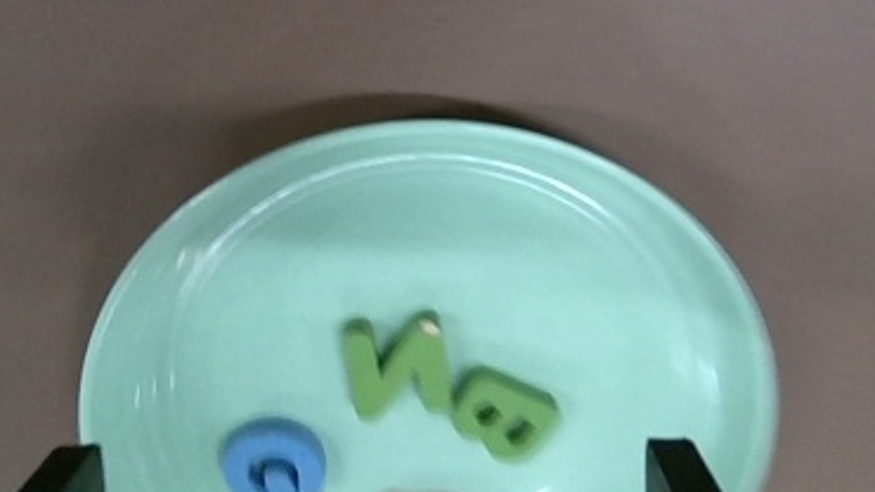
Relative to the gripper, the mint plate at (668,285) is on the right.
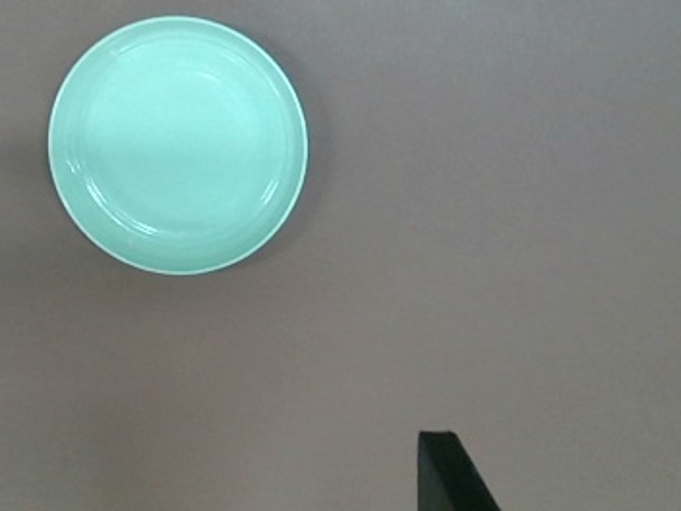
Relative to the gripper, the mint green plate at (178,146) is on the left.
